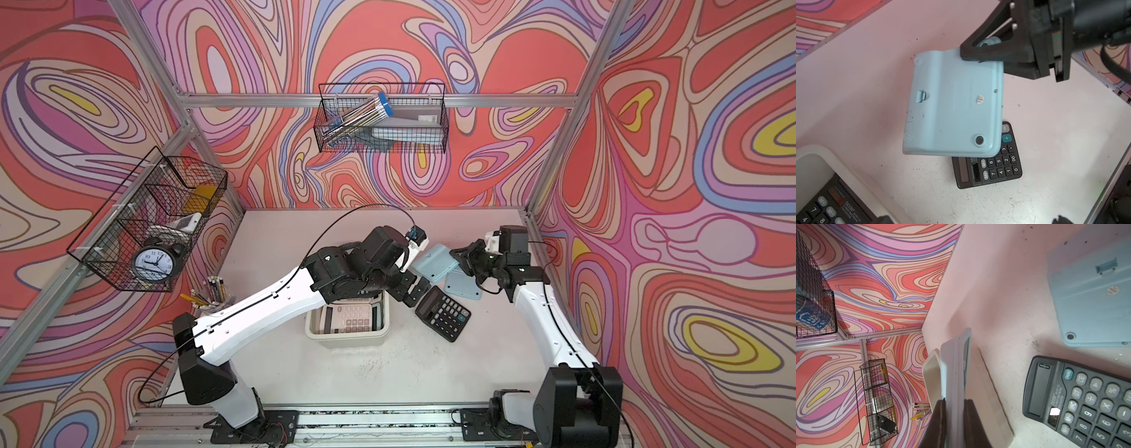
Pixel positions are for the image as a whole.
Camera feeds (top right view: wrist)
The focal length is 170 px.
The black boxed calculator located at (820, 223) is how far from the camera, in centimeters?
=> 26.2 centimeters
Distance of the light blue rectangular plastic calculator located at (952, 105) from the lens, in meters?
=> 0.179 meters
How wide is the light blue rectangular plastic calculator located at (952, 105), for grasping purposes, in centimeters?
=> 10.3 centimeters
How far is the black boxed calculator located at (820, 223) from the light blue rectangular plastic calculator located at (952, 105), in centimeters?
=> 27.4 centimeters
